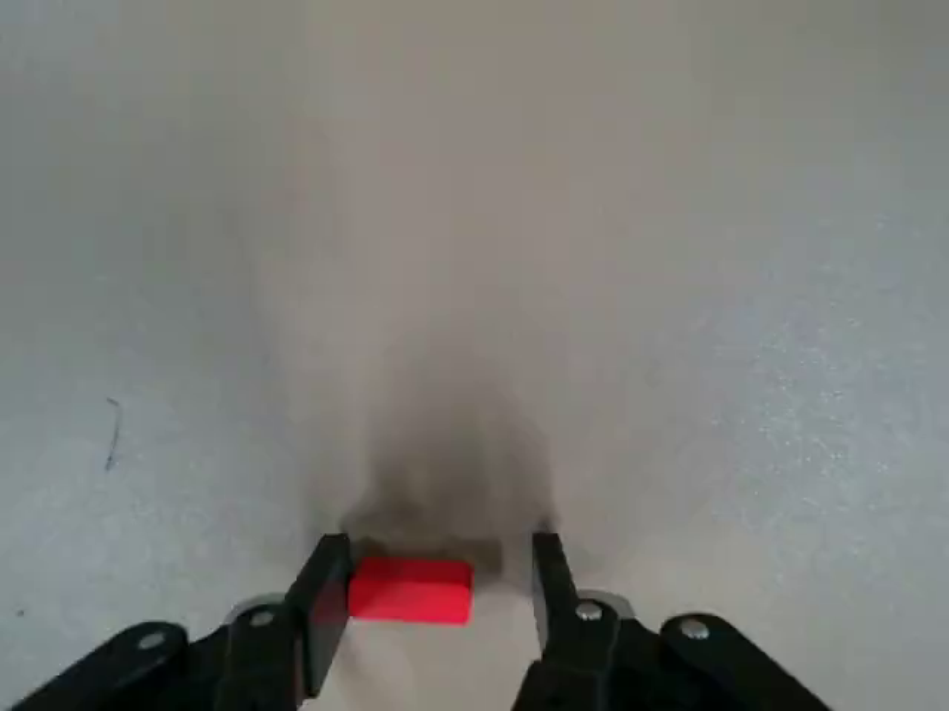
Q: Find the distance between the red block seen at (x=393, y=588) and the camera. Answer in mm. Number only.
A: 148
